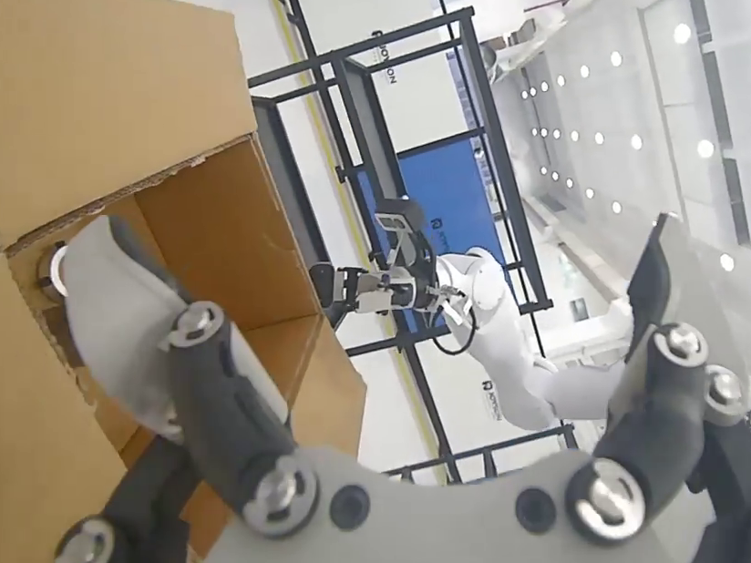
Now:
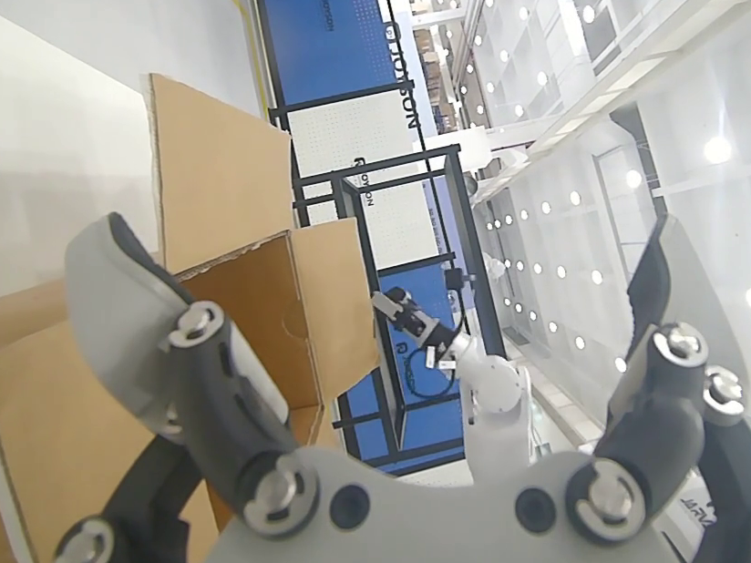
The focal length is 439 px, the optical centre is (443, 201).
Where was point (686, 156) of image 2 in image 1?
[744, 3]
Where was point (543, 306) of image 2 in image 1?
[580, 173]
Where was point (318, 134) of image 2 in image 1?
[331, 6]
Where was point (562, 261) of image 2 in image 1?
[601, 126]
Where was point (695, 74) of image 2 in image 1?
out of view
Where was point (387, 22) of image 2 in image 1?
out of view
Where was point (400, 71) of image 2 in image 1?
out of view
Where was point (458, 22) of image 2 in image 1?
out of view
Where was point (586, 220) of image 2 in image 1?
[627, 84]
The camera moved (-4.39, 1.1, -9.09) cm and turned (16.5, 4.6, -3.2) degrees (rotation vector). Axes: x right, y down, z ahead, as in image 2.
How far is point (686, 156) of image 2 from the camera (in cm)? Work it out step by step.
Same point in image 1: (744, 3)
Lens distortion: too large to triangulate
Estimated depth ≈ 491.4 cm
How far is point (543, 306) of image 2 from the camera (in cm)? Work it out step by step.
Same point in image 1: (580, 173)
Lens distortion: small
With the camera's turn undone = (580, 173) rotated by (-16.5, -4.6, 3.2) degrees = (543, 307)
Disparity in y = 307 − 306 = 1 px, too small to triangulate
Estimated depth ≈ 689.3 cm
